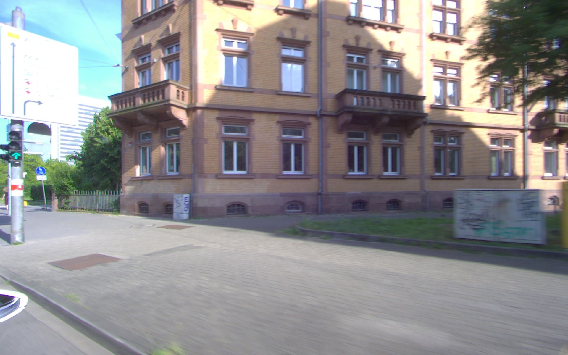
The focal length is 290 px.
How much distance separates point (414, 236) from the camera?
6525 mm

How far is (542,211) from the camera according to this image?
18.0ft

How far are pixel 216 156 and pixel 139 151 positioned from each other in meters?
4.84

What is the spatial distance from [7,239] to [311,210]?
1079cm

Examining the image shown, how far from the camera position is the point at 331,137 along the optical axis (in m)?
13.9

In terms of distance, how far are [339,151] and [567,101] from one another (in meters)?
8.19

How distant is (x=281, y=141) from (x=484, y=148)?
475 inches

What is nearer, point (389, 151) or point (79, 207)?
point (389, 151)

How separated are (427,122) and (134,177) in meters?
15.2

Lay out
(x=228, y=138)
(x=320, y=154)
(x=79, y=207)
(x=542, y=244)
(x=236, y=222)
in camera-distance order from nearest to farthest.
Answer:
(x=542, y=244) → (x=236, y=222) → (x=228, y=138) → (x=320, y=154) → (x=79, y=207)

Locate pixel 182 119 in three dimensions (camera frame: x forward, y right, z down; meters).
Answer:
(12.37, -4.34, -2.61)

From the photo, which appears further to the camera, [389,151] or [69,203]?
[69,203]

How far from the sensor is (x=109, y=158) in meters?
36.2

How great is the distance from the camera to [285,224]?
33.2 feet

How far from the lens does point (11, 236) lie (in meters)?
9.17

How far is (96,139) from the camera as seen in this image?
35.6 meters

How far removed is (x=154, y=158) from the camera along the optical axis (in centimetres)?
1379

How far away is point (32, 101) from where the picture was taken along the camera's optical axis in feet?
27.2

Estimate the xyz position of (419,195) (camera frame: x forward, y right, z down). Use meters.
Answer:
(15.11, 7.01, 0.64)

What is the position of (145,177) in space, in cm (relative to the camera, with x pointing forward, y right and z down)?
(1399, -668, -25)

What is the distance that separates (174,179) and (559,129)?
2136cm

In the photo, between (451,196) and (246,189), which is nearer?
(246,189)

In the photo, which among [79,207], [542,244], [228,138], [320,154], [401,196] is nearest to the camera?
[542,244]
